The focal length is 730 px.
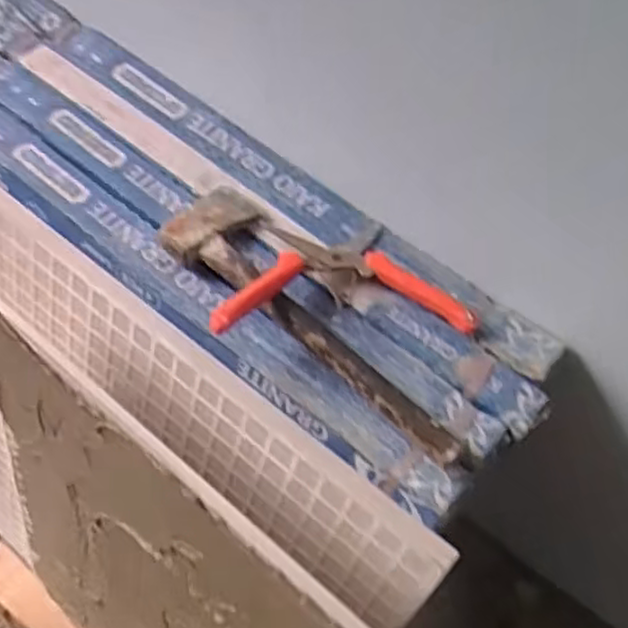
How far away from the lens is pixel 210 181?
59.8cm

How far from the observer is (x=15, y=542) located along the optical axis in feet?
3.283

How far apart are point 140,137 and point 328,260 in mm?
199

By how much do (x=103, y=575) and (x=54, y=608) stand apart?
0.271 m

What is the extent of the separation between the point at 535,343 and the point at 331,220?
18.8 cm

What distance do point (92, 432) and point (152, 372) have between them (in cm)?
6.7

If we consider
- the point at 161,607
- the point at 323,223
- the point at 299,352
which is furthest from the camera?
the point at 161,607

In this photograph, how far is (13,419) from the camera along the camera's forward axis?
2.158 ft

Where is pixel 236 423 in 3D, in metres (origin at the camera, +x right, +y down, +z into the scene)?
(-0.059, 0.083, 0.551)

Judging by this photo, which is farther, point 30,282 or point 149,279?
point 30,282

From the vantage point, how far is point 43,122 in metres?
0.624

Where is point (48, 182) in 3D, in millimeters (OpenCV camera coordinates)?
(-222, -110, 609)

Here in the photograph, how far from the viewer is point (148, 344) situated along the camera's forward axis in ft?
1.891

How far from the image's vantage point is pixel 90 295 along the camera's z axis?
59.5 cm

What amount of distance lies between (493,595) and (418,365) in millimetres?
562

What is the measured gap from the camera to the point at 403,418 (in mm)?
489

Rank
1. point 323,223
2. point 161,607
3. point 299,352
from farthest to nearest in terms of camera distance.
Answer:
1. point 161,607
2. point 323,223
3. point 299,352

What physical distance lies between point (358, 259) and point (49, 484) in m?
0.381

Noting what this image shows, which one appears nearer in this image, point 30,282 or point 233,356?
point 233,356

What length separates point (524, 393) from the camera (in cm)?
51.8

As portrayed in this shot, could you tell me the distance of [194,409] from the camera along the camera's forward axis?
577 millimetres

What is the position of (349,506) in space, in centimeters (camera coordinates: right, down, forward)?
(2.5, 13.6, 51.3)

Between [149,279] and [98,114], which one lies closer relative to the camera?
[149,279]
